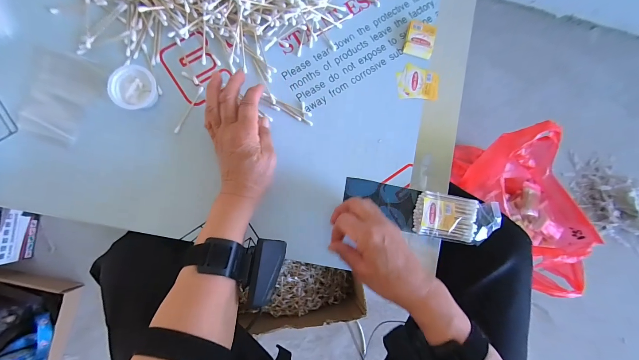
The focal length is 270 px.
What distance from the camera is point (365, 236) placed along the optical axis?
0.946 feet

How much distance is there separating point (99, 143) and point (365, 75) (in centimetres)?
36.9

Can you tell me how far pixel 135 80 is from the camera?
1.093 ft

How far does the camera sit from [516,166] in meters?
0.747

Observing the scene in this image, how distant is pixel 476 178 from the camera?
0.708m

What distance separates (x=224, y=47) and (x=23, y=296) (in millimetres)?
795

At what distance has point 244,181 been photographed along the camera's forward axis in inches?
12.07

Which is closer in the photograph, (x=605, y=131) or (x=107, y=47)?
(x=107, y=47)

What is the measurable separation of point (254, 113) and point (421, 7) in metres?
0.309

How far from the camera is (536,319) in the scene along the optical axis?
867mm

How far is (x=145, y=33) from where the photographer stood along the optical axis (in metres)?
0.358

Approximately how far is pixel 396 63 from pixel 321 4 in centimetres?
13.3

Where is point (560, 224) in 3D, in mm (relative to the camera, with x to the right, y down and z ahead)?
(696, 128, 779)

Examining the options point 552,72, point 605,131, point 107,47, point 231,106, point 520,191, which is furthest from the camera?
point 552,72

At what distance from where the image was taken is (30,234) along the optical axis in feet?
2.363

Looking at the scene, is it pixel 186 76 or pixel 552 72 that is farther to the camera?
pixel 552 72

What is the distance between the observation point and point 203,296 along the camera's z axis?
25.2 cm

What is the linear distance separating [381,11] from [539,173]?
0.645m

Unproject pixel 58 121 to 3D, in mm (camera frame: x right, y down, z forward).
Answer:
(-328, -74, 339)

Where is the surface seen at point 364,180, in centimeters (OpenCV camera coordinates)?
(6.2, 0.1, 37.8)

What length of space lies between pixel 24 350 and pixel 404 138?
0.977 metres

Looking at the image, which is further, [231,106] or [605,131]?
[605,131]

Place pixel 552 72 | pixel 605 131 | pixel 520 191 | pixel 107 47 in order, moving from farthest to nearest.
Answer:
pixel 552 72
pixel 605 131
pixel 520 191
pixel 107 47
